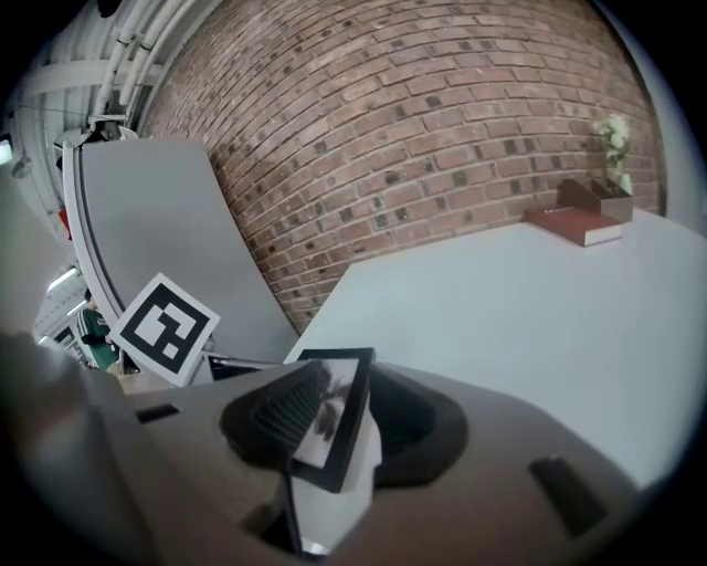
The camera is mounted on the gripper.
What is the distance between the camera and the point at [305, 190]? 0.512 meters
In this picture, how far from the camera is the point at [402, 217]? 0.470 meters
What is the depth separation between the point at [432, 345] and the point at [204, 281], the farther of the two? 0.264 meters
what is distance of the point at [413, 244] to the camera 0.499 meters
